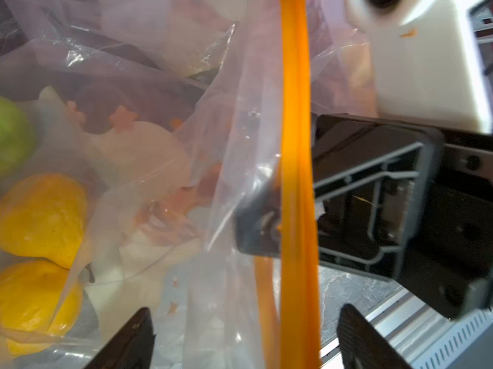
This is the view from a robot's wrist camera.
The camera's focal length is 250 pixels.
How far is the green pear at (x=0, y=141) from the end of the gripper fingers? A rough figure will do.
Approx. 11 in
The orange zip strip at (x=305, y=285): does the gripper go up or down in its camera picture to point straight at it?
Up
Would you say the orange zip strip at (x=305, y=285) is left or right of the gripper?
Right
